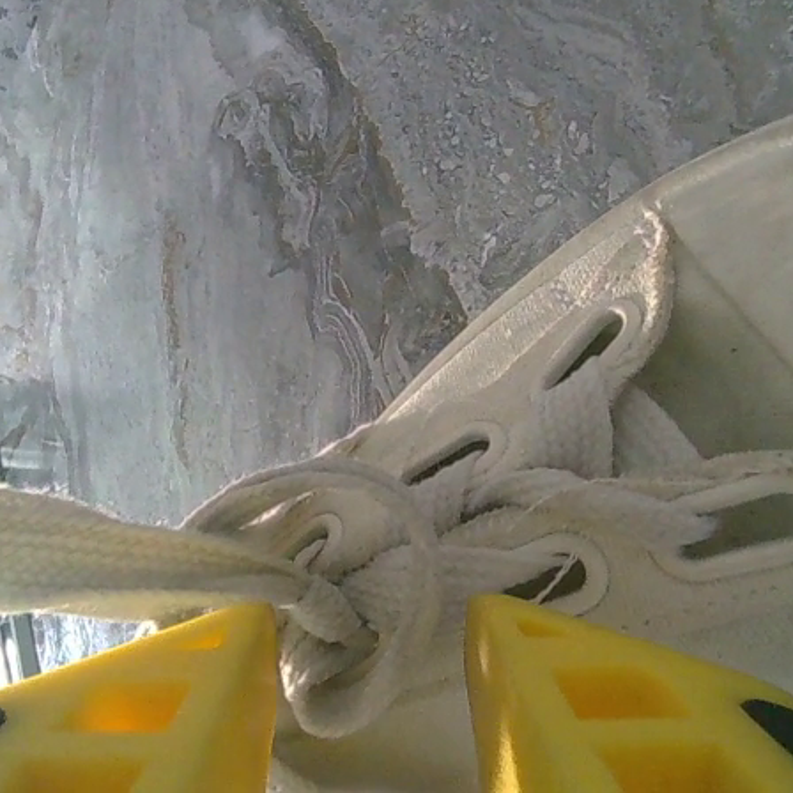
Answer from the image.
the shoe at pixel (576, 461) forward distance from tips along the gripper's pointing direction ... 23 mm
the shoe at pixel (576, 461) left or right of hand ... Right
